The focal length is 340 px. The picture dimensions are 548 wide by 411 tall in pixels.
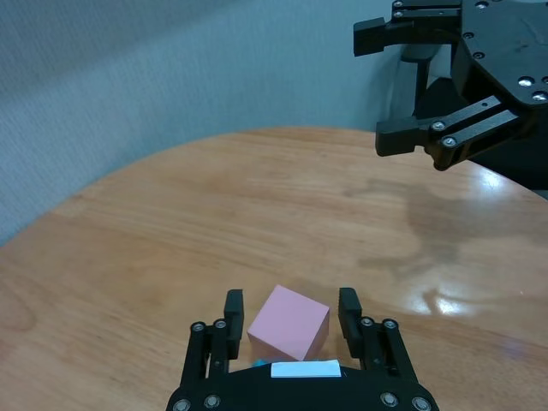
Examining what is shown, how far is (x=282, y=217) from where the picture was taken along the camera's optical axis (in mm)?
334

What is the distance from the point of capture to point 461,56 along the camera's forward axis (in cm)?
17.3

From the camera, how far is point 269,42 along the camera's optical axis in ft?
1.935

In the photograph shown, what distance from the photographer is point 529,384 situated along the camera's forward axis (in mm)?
210

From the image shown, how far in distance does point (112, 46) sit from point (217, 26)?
17.0cm

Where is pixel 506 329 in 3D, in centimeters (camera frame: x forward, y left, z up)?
(23.5, -16.7, -8.5)

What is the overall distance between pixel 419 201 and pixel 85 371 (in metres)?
0.322

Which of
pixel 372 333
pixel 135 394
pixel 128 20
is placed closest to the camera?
pixel 372 333

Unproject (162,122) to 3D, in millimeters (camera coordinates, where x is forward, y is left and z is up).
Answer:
(468, 151, 120)

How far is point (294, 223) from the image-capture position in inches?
12.88

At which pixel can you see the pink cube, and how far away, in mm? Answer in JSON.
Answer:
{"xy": [288, 324], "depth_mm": 152}

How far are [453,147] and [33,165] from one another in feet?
1.287

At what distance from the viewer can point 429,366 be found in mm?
223

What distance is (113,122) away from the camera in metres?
0.410

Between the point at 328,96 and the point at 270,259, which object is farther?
the point at 328,96

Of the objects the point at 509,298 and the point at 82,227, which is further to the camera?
the point at 82,227

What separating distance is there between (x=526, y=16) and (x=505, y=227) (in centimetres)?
18.9

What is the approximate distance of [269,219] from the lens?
0.334 m
